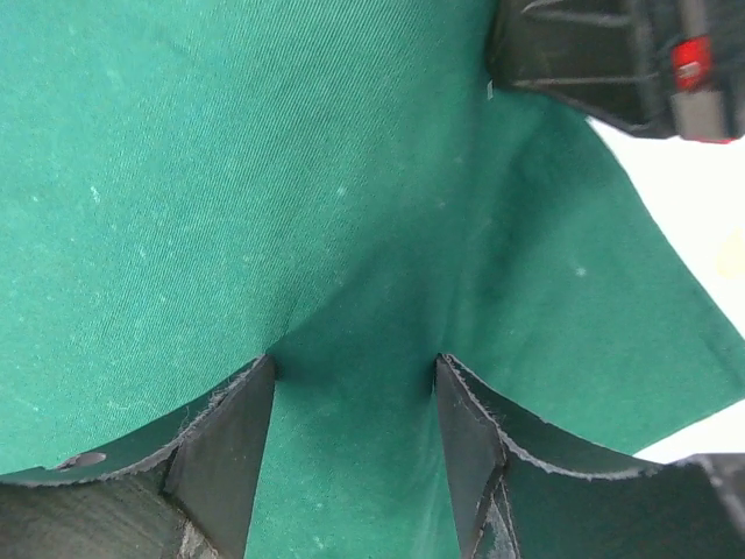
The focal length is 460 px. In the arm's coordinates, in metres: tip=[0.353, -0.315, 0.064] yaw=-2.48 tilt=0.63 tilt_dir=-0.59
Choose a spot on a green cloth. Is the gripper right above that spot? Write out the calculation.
Green cloth: at (239, 179)
Going straight down, the gripper lands at: (354, 358)
Error right in the image ≈ -0.030 m
Error up in the image ≈ 0.056 m
Image right, in the arm's axes = (cos(yaw), sin(yaw)) = (cos(-2.48), sin(-2.48)) = (-0.789, -0.614)
Image up, in the arm's axes = (-sin(yaw), cos(yaw)) = (0.614, -0.789)
Move = error right · image right + error up · image up = -0.030 · (-0.789, -0.614) + 0.056 · (0.614, -0.789) = (0.058, -0.026) m
Goal = tip + move = (0.353, -0.315) + (0.058, -0.026) = (0.411, -0.341) m
Distance to move = √(0.058² + (-0.026)²) = 0.064 m
Lined up (within 0.02 m)? 0.064 ≥ 0.02, so no
